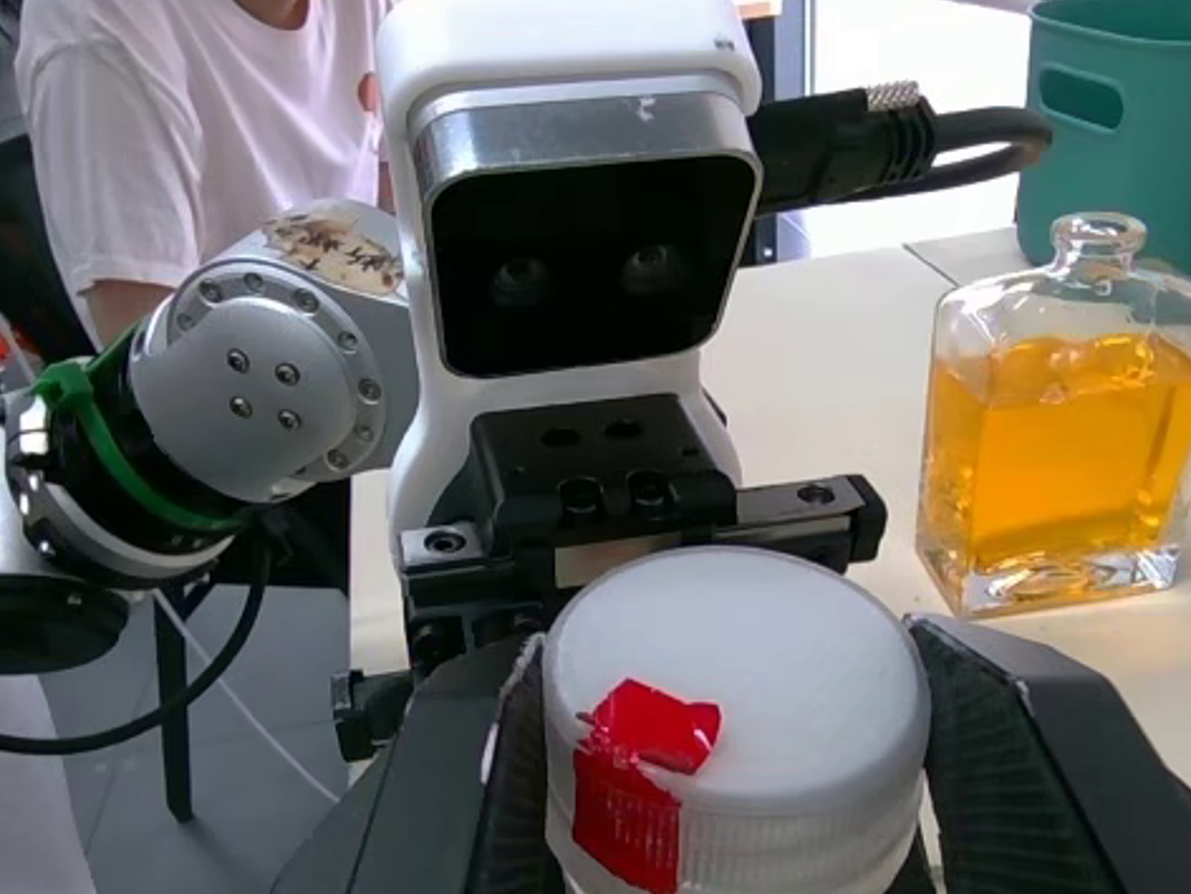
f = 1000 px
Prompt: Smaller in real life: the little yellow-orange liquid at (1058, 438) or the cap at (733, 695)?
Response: the cap

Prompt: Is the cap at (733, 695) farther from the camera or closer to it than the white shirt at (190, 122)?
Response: closer

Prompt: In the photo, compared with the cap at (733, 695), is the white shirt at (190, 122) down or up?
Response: up

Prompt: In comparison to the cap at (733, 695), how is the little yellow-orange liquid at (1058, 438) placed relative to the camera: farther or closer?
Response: farther

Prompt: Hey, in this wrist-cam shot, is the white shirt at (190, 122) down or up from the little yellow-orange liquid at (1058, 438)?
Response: up

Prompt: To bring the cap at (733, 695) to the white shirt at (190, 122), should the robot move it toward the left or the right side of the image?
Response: left

